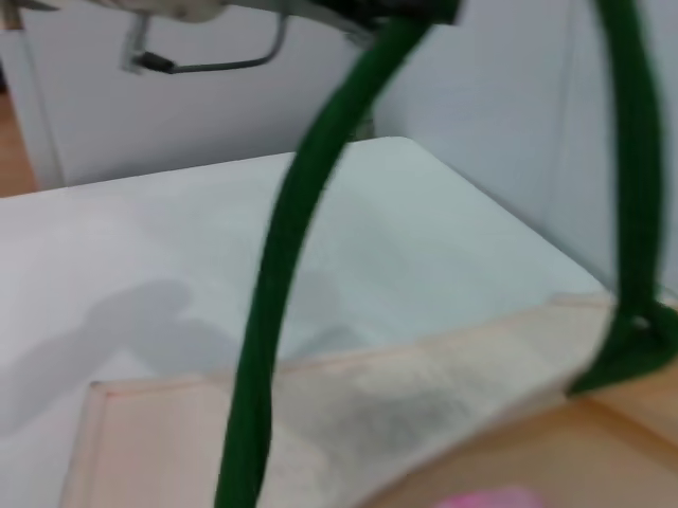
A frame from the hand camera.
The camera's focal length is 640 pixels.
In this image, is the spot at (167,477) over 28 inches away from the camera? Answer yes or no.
No.
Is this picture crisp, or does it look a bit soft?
It looks soft and somewhat blurry overall.
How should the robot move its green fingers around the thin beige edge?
It should move slowly and grip gently so the edge doesn't crumple or get dragged.
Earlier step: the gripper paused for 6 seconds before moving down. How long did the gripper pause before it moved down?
It paused for 6 seconds.
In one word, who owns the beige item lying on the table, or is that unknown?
Unknown
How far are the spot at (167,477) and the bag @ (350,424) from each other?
4.3 inches.
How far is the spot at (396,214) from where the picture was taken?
25.7 inches.
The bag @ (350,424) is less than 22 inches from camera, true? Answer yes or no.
Yes.
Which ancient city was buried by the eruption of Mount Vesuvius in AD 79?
Pompeii was buried by that eruption.
